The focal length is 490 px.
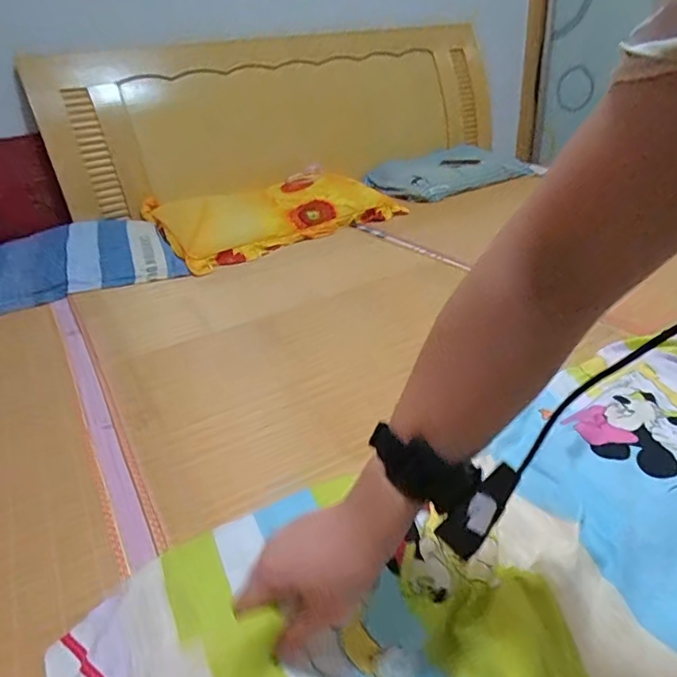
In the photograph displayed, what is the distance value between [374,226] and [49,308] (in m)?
0.988

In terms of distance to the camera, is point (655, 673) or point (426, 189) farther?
point (426, 189)

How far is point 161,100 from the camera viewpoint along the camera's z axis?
1.917m

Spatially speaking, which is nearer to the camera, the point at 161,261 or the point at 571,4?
the point at 161,261

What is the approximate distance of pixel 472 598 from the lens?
43.5 centimetres

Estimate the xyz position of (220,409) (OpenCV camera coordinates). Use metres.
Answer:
(-0.192, 0.116, 0.804)

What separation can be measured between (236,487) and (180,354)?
1.382 ft

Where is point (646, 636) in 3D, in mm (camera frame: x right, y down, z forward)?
(251, 243, 402)

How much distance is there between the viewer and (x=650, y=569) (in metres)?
0.454

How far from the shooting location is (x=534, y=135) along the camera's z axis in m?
2.365

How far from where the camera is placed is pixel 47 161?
1706mm

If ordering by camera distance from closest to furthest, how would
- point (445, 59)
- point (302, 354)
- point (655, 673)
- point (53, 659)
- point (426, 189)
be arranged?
point (655, 673) < point (53, 659) < point (302, 354) < point (426, 189) < point (445, 59)

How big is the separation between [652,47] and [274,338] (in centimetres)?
86.4

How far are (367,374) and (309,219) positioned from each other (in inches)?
34.32

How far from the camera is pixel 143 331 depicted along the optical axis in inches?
42.44

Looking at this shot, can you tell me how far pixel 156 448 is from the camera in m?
0.731

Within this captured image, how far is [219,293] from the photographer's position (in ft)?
4.104

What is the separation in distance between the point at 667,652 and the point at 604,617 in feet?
0.156

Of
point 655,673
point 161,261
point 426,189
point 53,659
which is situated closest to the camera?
point 655,673

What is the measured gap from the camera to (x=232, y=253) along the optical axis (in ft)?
4.686

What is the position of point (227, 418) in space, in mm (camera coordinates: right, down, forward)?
(-176, 127, 784)

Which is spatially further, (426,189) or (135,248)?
(426,189)

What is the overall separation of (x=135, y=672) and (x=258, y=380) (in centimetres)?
49.7
